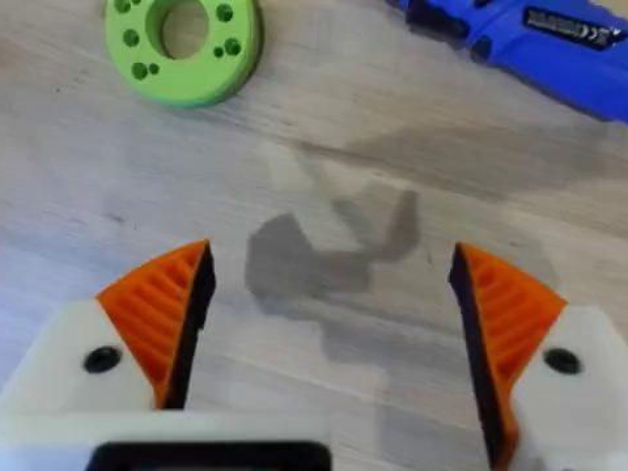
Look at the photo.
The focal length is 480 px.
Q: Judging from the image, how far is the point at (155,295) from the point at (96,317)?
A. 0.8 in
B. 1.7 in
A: A
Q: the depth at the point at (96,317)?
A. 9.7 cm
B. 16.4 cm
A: B
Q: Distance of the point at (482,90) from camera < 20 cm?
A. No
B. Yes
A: A
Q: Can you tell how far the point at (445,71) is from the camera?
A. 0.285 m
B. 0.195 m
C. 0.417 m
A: A
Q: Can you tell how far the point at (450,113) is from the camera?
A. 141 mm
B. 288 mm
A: B
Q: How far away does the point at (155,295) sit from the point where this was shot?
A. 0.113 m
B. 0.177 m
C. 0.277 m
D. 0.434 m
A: B
